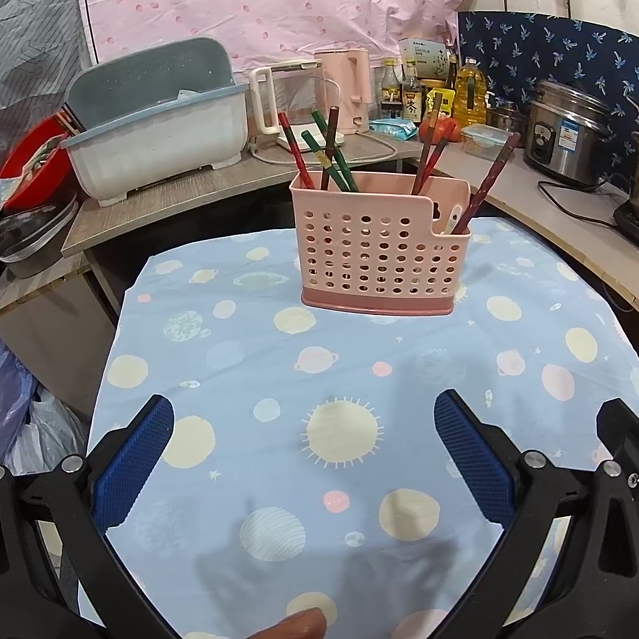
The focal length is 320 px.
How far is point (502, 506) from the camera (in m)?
0.057
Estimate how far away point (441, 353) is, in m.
0.312
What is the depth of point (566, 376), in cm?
25.8
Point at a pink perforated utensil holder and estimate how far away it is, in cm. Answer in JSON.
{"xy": [374, 252], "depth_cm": 31.9}
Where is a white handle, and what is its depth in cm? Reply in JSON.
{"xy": [255, 73], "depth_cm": 58.6}
